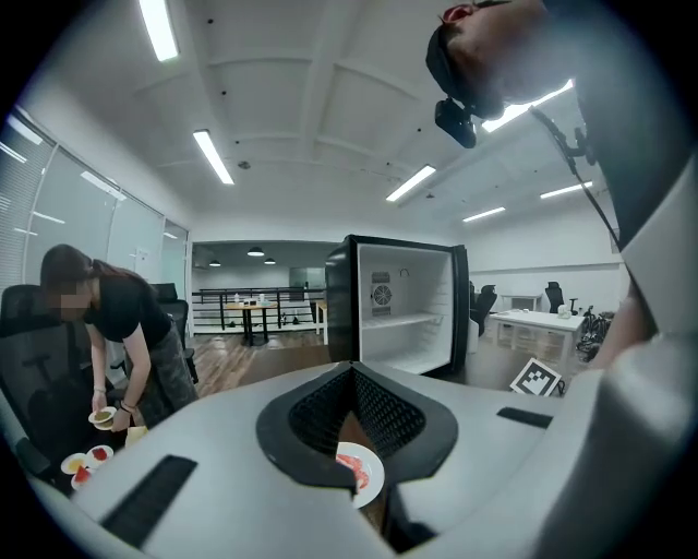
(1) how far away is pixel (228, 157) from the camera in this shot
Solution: 242.8cm.
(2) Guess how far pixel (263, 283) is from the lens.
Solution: 450.5cm.
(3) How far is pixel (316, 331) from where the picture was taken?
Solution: 361.9cm.
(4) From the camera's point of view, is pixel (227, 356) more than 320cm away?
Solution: No.
